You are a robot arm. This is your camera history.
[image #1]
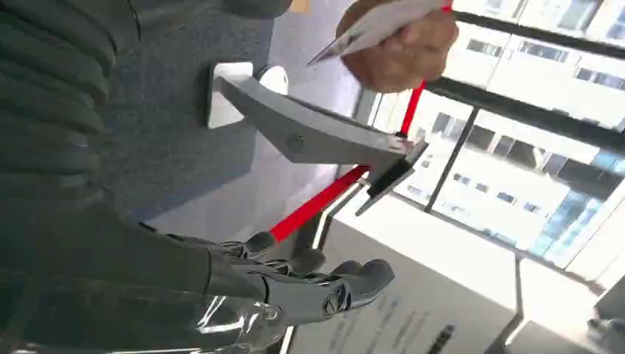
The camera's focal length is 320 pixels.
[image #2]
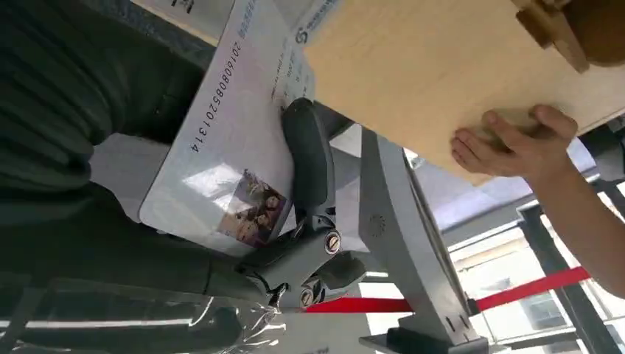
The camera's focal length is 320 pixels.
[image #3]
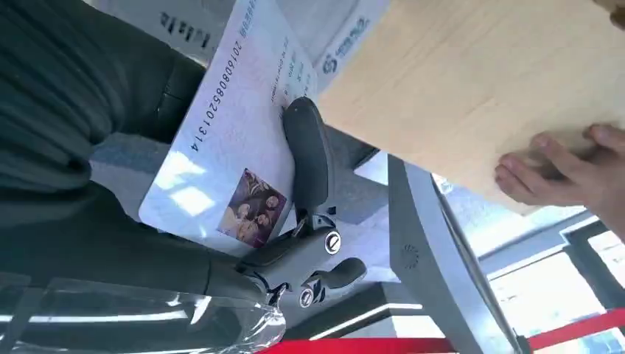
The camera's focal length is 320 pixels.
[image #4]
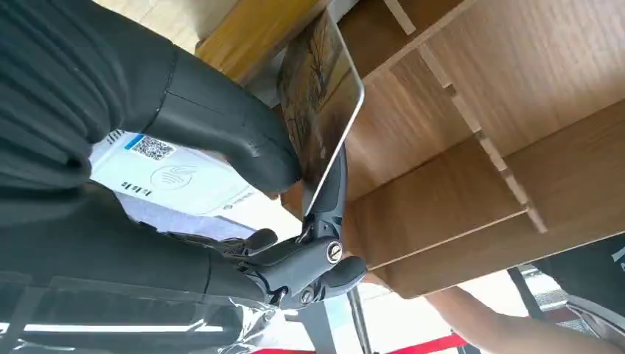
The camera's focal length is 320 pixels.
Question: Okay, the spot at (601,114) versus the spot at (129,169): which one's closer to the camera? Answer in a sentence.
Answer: Depth-wise, of the spot at (601,114) and the spot at (129,169), the nearer is the spot at (601,114).

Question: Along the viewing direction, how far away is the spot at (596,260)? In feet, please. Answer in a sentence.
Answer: From where the picture was taken, the spot at (596,260) is about 2 feet away.

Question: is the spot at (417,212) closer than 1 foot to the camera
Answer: yes

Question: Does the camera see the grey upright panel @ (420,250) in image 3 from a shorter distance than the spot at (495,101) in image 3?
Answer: no

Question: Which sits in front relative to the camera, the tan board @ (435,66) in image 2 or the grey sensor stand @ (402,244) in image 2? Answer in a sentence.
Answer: Of the tan board @ (435,66) in image 2 and the grey sensor stand @ (402,244) in image 2, nearest the camera position is the tan board.

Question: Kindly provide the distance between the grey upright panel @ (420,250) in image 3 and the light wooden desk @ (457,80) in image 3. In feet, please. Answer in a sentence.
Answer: Between the grey upright panel @ (420,250) in image 3 and the light wooden desk @ (457,80) in image 3, the distance is 4 feet.

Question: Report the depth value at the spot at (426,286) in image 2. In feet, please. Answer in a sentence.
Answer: The distance between the camera and the spot at (426,286) in image 2 comes out to 4 feet.

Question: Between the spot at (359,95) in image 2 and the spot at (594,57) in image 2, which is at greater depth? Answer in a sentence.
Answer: Checking the spot at (359,95) in image 2 against the spot at (594,57) in image 2, the farther from the camera turns out to be the spot at (359,95) in image 2.

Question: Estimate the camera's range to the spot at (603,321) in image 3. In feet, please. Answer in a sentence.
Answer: Looking through the camera, the spot at (603,321) in image 3 is about 4 feet away.

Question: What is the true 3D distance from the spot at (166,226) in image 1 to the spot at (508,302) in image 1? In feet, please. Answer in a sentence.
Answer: Measured in 3D, the distance from the spot at (166,226) in image 1 to the spot at (508,302) in image 1 is 10 feet.

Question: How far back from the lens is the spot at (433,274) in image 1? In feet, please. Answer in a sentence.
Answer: The depth at the spot at (433,274) in image 1 is 10 feet.

